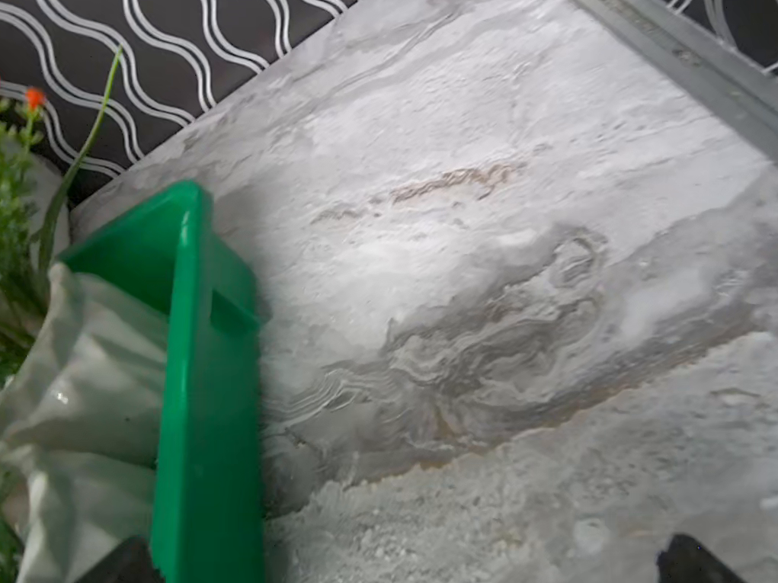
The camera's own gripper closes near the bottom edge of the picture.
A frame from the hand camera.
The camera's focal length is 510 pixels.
Left or right: where is the green storage box at pixel (156, 254) relative to the jaws?
a: left
b: right
a: left
how far ahead along the gripper direction is the green storage box at pixel (156, 254)
a: 57.5 centimetres
b: 32.7 centimetres
c: 18.6 centimetres
c: 18.6 centimetres
